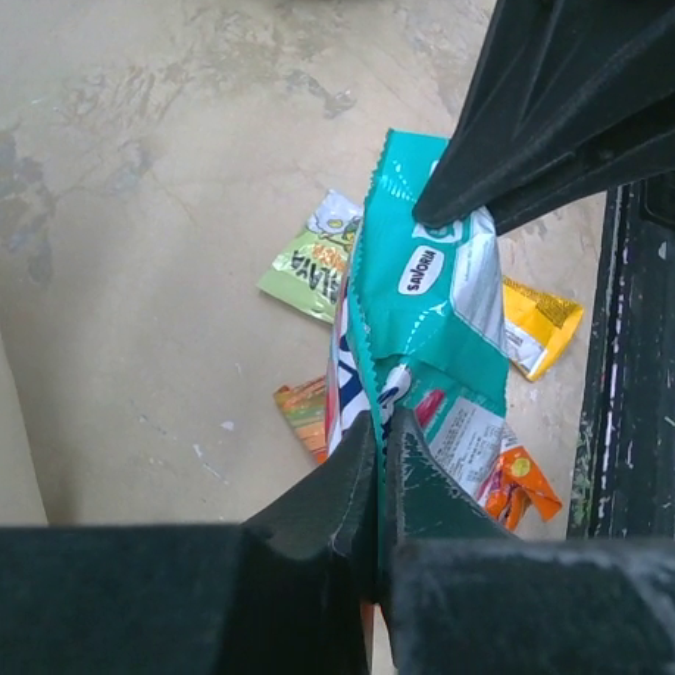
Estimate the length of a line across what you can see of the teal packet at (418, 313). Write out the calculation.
Real span: about 4.9 cm
Edge pixels: (339, 303), (503, 324)
Apparent span = sqrt((503 - 339)^2 + (324 - 303)^2) = 165 px
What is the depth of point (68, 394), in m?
0.327
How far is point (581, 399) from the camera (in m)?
0.426
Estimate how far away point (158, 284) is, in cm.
36.6
